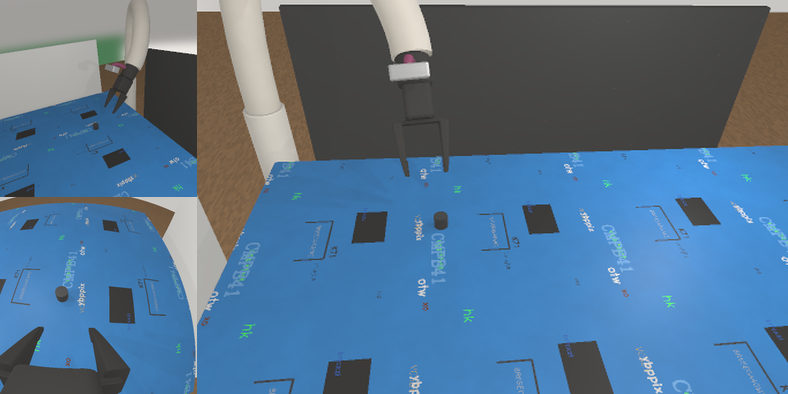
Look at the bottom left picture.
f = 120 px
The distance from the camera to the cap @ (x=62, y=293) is 21.3 centimeters.
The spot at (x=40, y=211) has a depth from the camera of 40.1 centimeters.
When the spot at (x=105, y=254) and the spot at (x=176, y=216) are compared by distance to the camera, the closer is the spot at (x=105, y=254).
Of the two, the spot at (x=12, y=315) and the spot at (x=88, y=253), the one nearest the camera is the spot at (x=12, y=315).
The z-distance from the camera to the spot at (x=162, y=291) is 28.2 centimeters.
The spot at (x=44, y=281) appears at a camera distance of 24.4 centimeters.
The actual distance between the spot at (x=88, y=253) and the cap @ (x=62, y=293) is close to 14.1 centimeters.
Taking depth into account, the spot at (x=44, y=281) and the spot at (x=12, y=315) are 9.9 centimeters apart.
